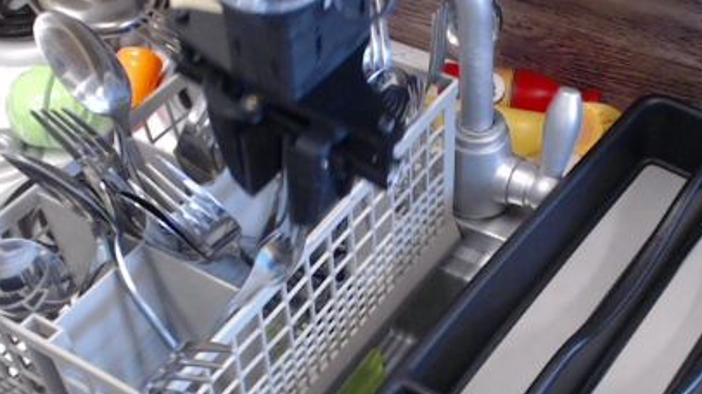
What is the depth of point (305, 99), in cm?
35.8
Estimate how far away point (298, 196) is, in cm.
38.8
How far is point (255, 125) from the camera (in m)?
0.395
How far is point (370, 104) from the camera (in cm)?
35.8
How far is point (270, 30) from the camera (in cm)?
33.5
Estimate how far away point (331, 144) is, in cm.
36.8
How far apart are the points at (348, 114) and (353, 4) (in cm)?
3.9
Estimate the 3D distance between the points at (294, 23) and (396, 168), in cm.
6.3
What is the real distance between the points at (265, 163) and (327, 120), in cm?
7.0
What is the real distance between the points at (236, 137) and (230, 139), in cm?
0.2
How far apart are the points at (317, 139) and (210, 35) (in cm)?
5.5
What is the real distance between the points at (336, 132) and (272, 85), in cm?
2.7
